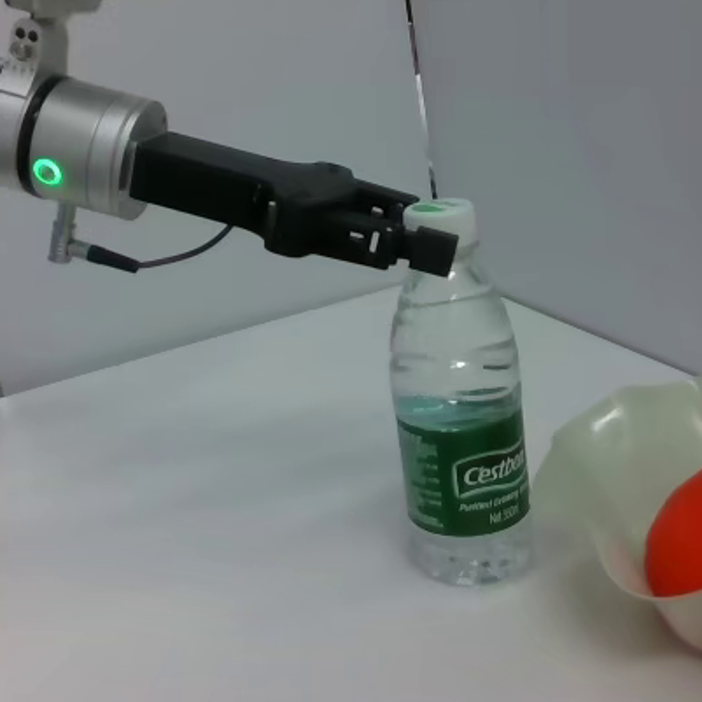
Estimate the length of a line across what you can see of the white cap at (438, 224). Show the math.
True size ≈ 3.0 cm
Endpoints: (405, 224), (475, 224)
Apparent size = 475 - 405 = 70 px
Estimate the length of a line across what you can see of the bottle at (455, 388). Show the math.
True size ≈ 17.6 cm
Endpoints: (440, 200), (472, 584)
Apparent size = √((472 - 440)² + (584 - 200)²) = 385 px
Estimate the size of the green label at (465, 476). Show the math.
True size ≈ 5.6 cm
Endpoints: (406, 480), (526, 472)
Apparent size = √((526 - 406)² + (480 - 472)²) = 120 px
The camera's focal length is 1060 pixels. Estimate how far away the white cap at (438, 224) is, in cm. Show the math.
Distance = focal length × true size / apparent size = 1060 × 3.0 / 70 = 45.4 cm
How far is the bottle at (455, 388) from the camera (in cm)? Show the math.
Distance = focal length × true size / apparent size = 1060 × 17.6 / 385 = 48.5 cm
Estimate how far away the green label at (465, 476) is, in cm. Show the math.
Distance = focal length × true size / apparent size = 1060 × 5.6 / 120 = 49.5 cm
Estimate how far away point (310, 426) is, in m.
0.697
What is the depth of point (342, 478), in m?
0.619
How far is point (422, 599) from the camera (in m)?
0.493
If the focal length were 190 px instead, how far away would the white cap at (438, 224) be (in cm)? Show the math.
Distance = focal length × true size / apparent size = 190 × 3.0 / 70 = 8.1 cm
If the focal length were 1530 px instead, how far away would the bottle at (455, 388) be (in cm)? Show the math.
Distance = focal length × true size / apparent size = 1530 × 17.6 / 385 = 69.9 cm
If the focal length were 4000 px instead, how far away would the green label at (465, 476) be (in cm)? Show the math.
Distance = focal length × true size / apparent size = 4000 × 5.6 / 120 = 186.7 cm
